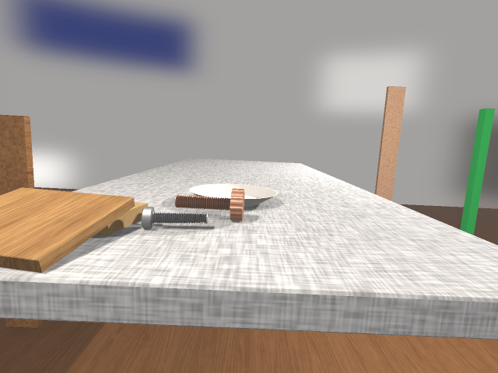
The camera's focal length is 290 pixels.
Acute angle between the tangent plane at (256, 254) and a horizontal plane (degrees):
0
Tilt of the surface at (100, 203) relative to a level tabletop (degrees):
11
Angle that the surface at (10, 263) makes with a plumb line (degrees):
11
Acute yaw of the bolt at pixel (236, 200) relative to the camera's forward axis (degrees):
88
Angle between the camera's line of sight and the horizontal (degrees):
9
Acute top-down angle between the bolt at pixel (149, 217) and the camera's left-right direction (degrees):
6
